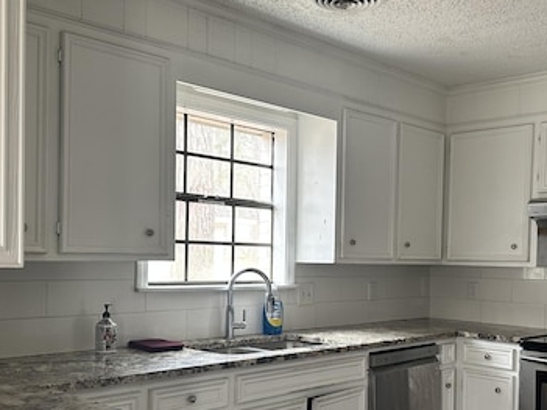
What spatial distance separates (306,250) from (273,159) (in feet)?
1.77

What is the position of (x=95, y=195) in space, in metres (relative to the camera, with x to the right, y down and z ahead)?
(-0.68, -0.03, 2.69)

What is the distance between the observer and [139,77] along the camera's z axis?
9.35 feet

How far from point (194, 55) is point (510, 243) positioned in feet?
7.10

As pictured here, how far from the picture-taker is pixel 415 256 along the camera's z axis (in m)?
4.09

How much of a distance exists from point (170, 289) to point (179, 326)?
192 millimetres

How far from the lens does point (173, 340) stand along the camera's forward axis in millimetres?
3125

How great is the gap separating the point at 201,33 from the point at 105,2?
46cm

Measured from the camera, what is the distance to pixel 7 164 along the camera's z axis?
1.55 meters

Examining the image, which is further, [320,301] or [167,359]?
[320,301]

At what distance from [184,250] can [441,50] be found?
174 centimetres

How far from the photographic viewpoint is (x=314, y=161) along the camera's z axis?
3785 mm

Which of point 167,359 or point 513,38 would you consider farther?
point 513,38

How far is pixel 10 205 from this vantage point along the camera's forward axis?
5.07 feet

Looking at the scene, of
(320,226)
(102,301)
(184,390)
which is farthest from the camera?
(320,226)

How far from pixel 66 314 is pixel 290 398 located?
1.00 m

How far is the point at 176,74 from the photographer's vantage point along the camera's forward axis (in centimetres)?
300

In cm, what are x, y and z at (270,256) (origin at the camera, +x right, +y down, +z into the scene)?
(-1, 29, 377)

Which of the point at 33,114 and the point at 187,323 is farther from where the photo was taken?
the point at 187,323

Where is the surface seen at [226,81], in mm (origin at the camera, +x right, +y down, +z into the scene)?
(-207, -559, 3195)

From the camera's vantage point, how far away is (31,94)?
255cm

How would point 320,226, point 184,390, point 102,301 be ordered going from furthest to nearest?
point 320,226 > point 102,301 > point 184,390

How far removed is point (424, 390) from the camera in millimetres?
3533
